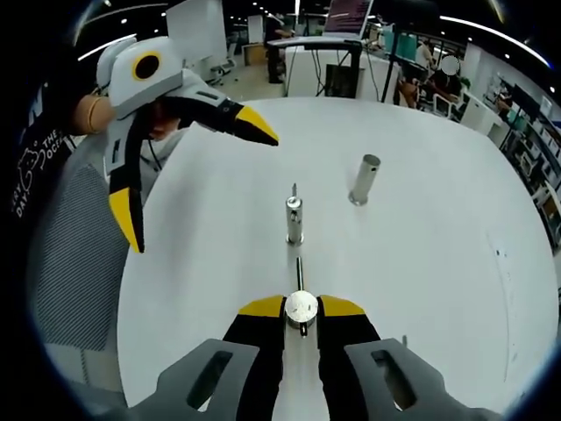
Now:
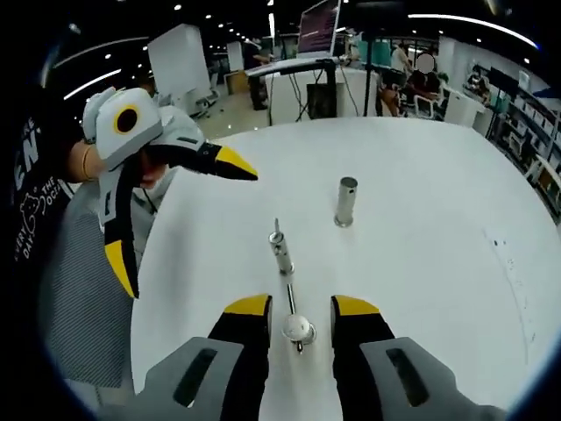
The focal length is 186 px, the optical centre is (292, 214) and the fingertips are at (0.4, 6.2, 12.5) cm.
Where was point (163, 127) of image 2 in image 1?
[183, 79]
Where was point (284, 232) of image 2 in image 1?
[301, 199]
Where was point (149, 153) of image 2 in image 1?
[164, 105]
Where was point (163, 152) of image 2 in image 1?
[179, 106]
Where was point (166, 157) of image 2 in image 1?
[180, 112]
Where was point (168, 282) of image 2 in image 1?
[168, 242]
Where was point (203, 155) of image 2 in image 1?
[223, 112]
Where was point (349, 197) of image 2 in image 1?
[369, 176]
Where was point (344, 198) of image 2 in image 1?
[363, 175]
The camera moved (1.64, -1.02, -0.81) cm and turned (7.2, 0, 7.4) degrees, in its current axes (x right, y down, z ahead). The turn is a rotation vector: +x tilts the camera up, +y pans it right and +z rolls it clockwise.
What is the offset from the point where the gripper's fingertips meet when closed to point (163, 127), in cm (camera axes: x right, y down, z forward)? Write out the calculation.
In image 1: (183, 79)
Lens distortion: too large to triangulate
Depth ≈ 14.8 cm
Right of the camera ≈ -13.9 cm
Down from the camera ≈ -9.3 cm
From the fingertips = (right, down, depth) - fingertips = (-13.9, -9.3, 14.8) - (0.4, 6.2, 12.5) = (-14.3, -15.5, 2.3) cm
Between the fingers? no
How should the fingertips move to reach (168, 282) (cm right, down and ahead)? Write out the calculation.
In image 1: (168, 242)
Lens distortion: too large to triangulate
Depth ≈ 19.8 cm
Right of the camera ≈ -16.8 cm
Down from the camera ≈ 9.3 cm
From the fingertips = (right, down, depth) - fingertips = (-16.8, 9.3, 19.8) - (0.4, 6.2, 12.5) = (-17.2, 3.1, 7.3) cm
Between the fingers? no
